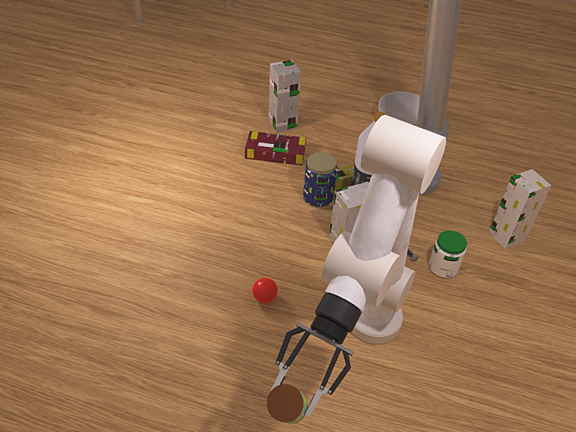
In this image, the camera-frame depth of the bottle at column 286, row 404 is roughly 0.97m.
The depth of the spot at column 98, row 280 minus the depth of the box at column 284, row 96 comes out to -0.36m.
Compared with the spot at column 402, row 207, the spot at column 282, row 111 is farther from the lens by 0.88m.
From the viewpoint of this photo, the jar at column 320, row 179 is 1.65m away.
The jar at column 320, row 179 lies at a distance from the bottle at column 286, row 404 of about 0.79m.
